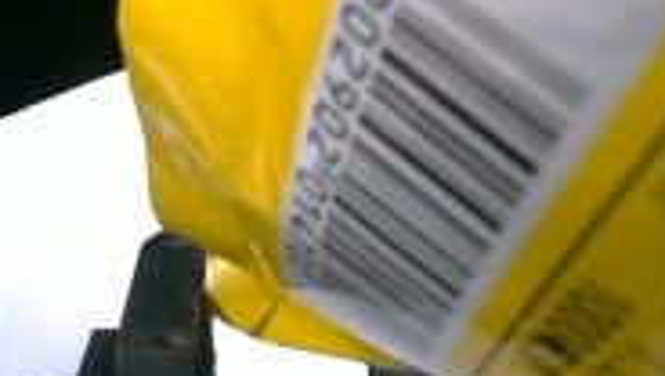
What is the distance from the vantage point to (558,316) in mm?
69

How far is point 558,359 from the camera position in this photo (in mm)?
73

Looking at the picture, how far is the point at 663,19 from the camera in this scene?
0.05 m

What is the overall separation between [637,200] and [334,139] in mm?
22

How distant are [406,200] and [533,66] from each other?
1.5cm

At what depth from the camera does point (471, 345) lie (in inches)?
3.09

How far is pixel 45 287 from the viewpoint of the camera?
290 millimetres

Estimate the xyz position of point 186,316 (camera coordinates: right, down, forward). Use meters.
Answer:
(-0.016, 0.014, 0.085)

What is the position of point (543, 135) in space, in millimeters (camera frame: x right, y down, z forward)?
(12, -3, 49)

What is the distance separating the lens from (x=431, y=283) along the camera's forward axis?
75 mm

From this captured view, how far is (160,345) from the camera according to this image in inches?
3.09

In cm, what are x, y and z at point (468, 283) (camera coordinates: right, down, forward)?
(1.2, 0.9, 7.3)

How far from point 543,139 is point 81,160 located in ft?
1.04

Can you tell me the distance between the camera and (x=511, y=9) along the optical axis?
0.05m

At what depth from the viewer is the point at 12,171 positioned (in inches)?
13.46
